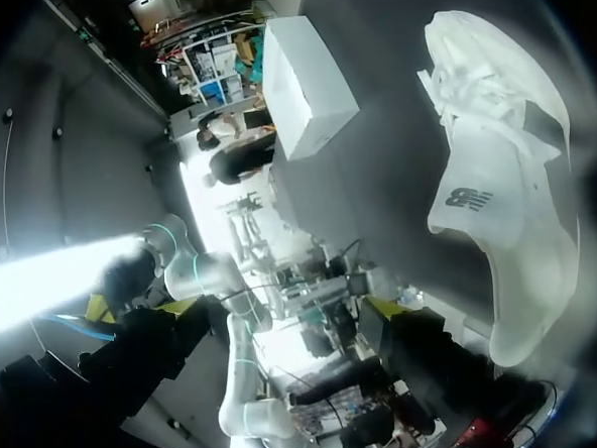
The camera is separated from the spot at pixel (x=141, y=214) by 300.8 cm.
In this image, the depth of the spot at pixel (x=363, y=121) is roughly 36.5 cm.
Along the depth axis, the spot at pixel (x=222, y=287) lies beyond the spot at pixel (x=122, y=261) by 21.7 cm.
